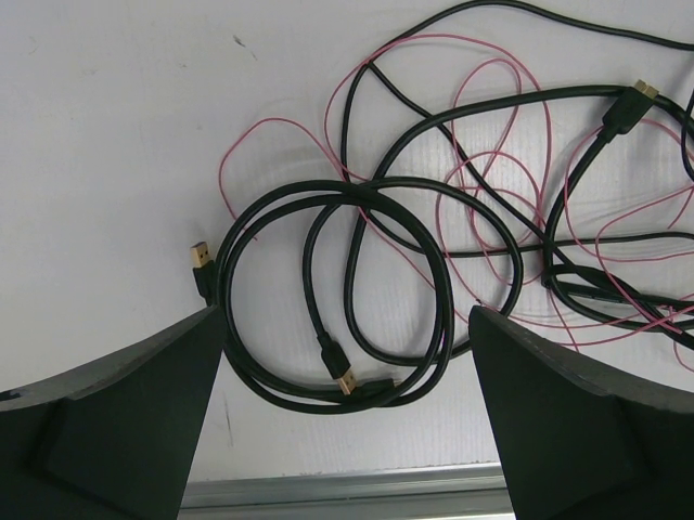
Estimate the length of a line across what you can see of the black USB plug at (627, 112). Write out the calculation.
Real size ≈ 1.5 cm
Opposite edges: (615, 102), (637, 121)
Size in pixels = √((637 − 615)² + (121 − 102)²) = 29 px
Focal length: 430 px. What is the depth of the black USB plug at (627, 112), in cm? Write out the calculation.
Distance = focal length × real size ÷ size in pixels = 430 × 1.5 ÷ 29 = 22.2 cm
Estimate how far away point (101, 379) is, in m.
0.083
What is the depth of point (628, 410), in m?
0.065
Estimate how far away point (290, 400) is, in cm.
26.4
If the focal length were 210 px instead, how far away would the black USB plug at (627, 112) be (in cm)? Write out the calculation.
Distance = focal length × real size ÷ size in pixels = 210 × 1.5 ÷ 29 = 10.9 cm
